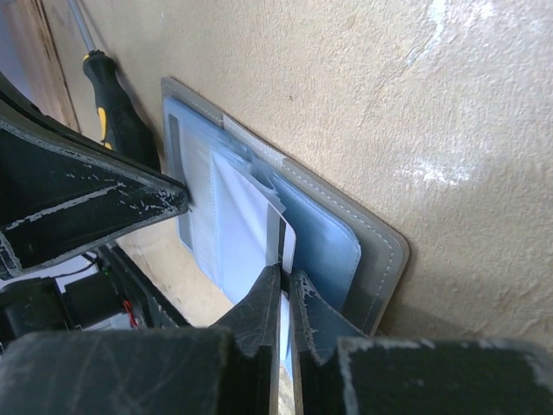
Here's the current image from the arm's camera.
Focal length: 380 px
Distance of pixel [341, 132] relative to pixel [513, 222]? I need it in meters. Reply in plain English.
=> The direct distance between pixel [513, 222] and pixel [341, 132] works out to 0.05 meters.
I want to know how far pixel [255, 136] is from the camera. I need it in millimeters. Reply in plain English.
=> The z-distance from the camera to pixel [255, 136] is 152 millimeters.
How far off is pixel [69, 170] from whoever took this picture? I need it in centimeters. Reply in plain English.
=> Pixel [69, 170] has a depth from the camera of 17 centimeters.
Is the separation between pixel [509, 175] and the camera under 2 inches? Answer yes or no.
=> No
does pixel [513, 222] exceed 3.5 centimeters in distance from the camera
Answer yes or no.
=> Yes
